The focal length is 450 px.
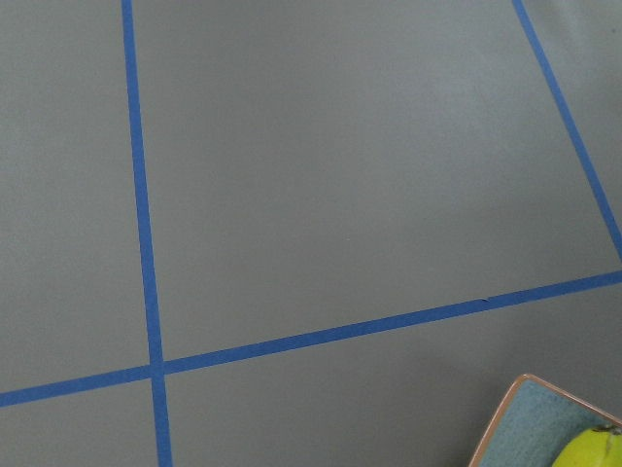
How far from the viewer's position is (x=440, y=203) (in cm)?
40.0

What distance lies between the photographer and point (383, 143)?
1.364ft

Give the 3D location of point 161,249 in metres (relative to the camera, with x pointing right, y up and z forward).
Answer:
(-0.124, -0.012, 0.376)

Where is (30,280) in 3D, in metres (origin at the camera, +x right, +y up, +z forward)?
(-0.227, -0.037, 0.364)

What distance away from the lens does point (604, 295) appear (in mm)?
380

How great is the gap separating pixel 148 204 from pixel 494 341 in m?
0.31

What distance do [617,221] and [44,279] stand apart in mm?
493

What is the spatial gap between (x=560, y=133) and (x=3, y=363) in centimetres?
51.7

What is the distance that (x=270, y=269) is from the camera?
1.229 feet

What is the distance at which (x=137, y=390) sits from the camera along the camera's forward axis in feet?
1.12

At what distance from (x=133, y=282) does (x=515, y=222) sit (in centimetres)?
32.9

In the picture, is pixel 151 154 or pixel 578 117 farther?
pixel 578 117

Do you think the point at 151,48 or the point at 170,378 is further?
the point at 151,48

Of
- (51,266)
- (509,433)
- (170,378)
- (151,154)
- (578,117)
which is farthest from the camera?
(578,117)

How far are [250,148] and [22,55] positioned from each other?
0.24 meters

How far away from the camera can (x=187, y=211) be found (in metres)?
0.39

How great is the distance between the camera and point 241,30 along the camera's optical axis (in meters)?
0.45

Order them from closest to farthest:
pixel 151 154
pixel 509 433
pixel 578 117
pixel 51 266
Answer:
pixel 509 433 < pixel 51 266 < pixel 151 154 < pixel 578 117

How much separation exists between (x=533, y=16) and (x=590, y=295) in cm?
29.4

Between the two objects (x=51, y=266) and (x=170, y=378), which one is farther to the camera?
(x=51, y=266)

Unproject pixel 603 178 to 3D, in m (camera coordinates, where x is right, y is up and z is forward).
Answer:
(0.269, 0.052, 0.414)

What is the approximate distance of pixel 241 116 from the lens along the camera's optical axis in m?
0.42

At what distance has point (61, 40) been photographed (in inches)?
17.17
